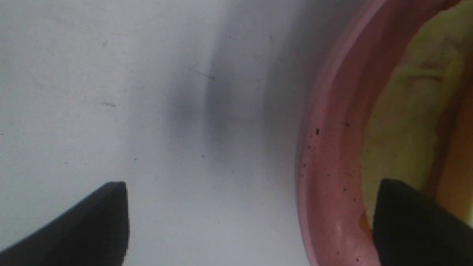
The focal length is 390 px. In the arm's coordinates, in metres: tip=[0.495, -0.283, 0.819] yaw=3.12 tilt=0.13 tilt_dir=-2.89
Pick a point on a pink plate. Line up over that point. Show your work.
Pink plate: pixel (356, 70)
Where the gripper would land: (233, 131)
Gap right in the picture ~ 0.051 m
Gap up in the picture ~ 0.029 m
Picture right, in the arm's axes = (cos(yaw), sin(yaw)) = (cos(3.12), sin(3.12)) = (-1.000, 0.022)
Picture up, in the arm's axes = (-sin(yaw), cos(yaw)) = (-0.022, -1.000)
Move = gap right * picture right + gap up * picture up = 0.051 * (-1.000, 0.022) + 0.029 * (-0.022, -1.000) = (-0.052, -0.028) m
Goal = tip + move = (0.495, -0.283) + (-0.052, -0.028) = (0.443, -0.311) m
Distance to move = sqrt((-0.052)**2 + (-0.028)**2) = 0.059 m
Lined up to begin with (within 0.02 m)? 0.059 >= 0.02, so no
